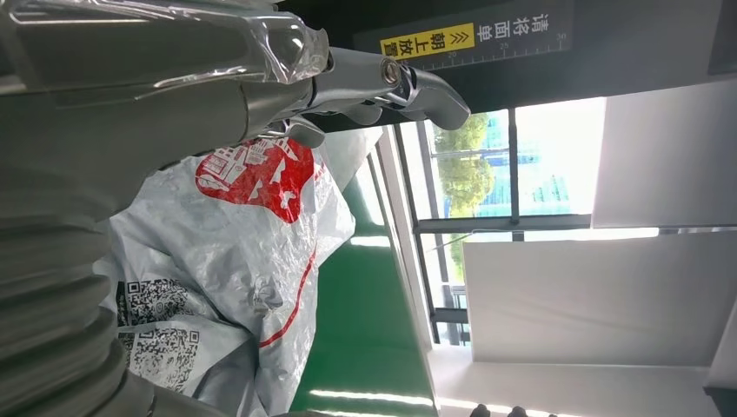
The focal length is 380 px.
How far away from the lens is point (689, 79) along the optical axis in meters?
0.307
